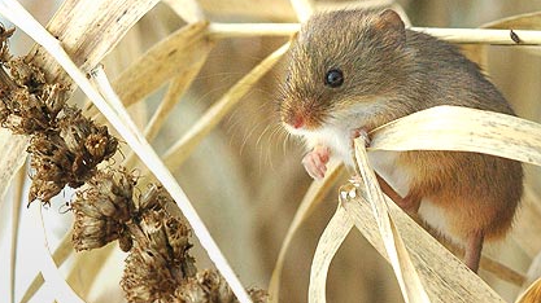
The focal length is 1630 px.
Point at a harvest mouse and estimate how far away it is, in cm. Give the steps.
Pixel: (385, 91)
Edge pixels: (312, 17), (491, 235)
Size in pixels = √((491 − 312)² + (235 − 17)²) = 282 px
True size ≈ 5.9 cm
Distance = focal length × true size / size in pixels = 1630 × 5.9 / 282 = 34.1 cm
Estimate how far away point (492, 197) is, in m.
0.329
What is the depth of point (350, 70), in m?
0.349
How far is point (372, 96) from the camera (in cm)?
34.8
